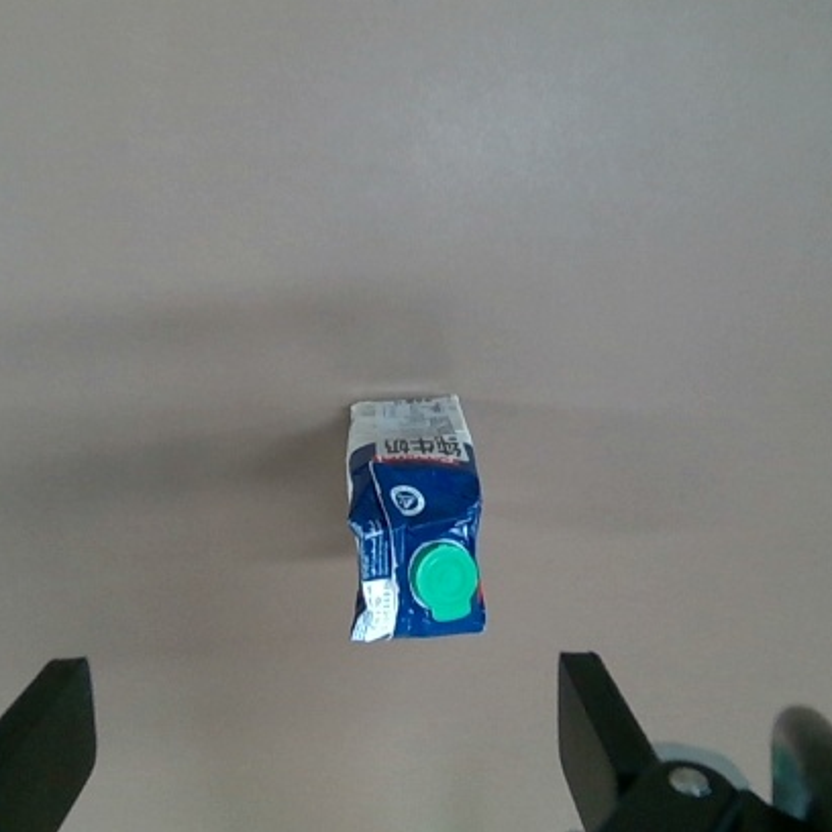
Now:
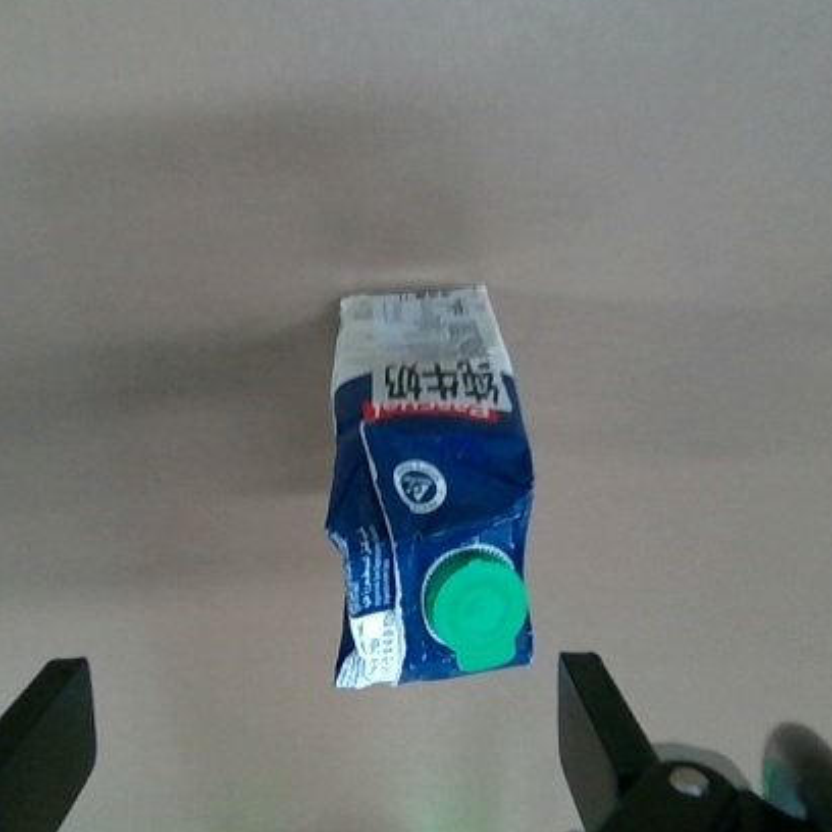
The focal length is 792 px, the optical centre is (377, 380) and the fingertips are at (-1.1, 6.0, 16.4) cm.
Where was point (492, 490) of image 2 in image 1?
[454, 503]
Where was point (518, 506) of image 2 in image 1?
[471, 512]
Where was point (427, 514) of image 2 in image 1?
[412, 516]
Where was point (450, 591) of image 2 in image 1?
[427, 565]
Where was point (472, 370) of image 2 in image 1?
[444, 440]
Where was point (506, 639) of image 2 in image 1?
[464, 599]
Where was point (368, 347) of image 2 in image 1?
[372, 431]
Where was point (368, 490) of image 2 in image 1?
[374, 500]
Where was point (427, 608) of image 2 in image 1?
[412, 577]
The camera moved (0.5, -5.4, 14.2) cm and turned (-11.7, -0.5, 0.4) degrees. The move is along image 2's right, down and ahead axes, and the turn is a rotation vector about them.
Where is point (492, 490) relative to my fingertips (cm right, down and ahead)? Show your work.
In image 1: (454, 503)
Lens distortion: small
Corrected for the turn = (454, 503) rotated by (11.7, 0.5, -0.4) degrees = (460, 340)
Parallax in y = 340 - 490 = -150 px
Pixels from centre = 340 - 380 = -40 px
Depth = (focal length * move down - pixels from centre * move ahead) / parallax = (792 * (-5.4) - (-40) * 14.2) / (-150) = (-4276.8 - (-568)) / (-150) = -3708.8 / (-150) = 24.7 cm
Right of the camera = (x - centre x) * depth / focal length = (492 - 377) * 24.7 / 792 = 3.6 cm
Down from the camera = (y - centre y) * depth / focal length = (490 - 380) * 24.7 / 792 = 3.4 cm
From the fingertips = (right, down, depth) - fingertips = (3.6, 3.4, 24.7) - (-1.1, 6.0, 16.4) = (4.7, -2.6, 8.3) cm
Between the fingers? no
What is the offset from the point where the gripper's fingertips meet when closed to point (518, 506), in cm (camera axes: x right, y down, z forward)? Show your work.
In image 1: (471, 512)
Lens distortion: small
Corrected for the turn = (471, 512) rotated by (11.7, 0.5, -0.4) degrees = (477, 348)
Parallax in y = 348 - 506 = -158 px
Pixels from centre = 348 - 380 = -32 px
Depth = (focal length * move down - pixels from centre * move ahead) / parallax = (792 * (-5.4) - (-32) * 14.2) / (-158) = (-4276.8 - (-454.4)) / (-158) = -3822.4 / (-158) = 24.2 cm
Right of the camera = (x - centre x) * depth / focal length = (518 - 377) * 24.2 / 792 = 4.3 cm
Down from the camera = (y - centre y) * depth / focal length = (506 - 380) * 24.2 / 792 = 3.8 cm
From the fingertips = (right, down, depth) - fingertips = (4.3, 3.8, 24.2) - (-1.1, 6.0, 16.4) = (5.4, -2.2, 7.8) cm
Between the fingers? no
